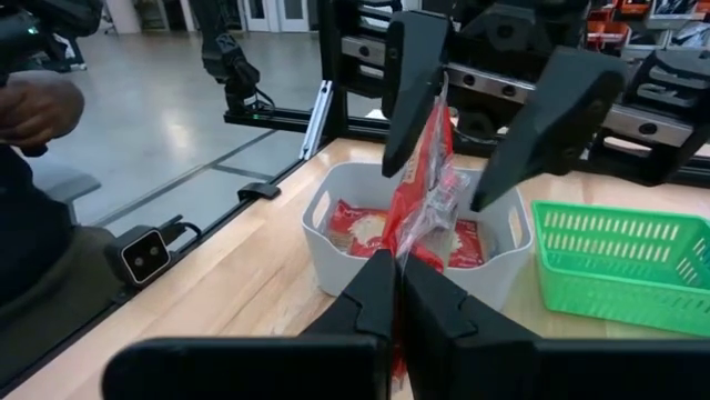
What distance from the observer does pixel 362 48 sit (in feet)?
0.672

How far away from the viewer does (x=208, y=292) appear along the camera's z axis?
0.355 metres

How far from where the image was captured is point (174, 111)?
3370 mm

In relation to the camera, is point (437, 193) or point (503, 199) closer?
point (437, 193)

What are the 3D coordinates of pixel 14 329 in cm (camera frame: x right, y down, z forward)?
(-48.3, 17.9, 49.9)

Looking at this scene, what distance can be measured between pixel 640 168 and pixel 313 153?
512mm

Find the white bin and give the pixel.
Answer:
(334, 249)

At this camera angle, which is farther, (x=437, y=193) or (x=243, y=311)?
(x=243, y=311)

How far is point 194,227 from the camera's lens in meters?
0.430

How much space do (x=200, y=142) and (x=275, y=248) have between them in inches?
102.65

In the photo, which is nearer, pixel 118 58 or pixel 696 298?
pixel 696 298

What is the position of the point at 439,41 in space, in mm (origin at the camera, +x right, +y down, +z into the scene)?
(38, -73, 162)

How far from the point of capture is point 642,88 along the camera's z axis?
0.524 ft

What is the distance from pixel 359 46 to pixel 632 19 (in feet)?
7.133

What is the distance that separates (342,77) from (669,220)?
0.344 m

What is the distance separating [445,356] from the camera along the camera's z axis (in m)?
0.060

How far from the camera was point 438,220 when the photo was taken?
0.360 feet

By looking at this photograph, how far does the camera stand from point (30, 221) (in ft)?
1.848
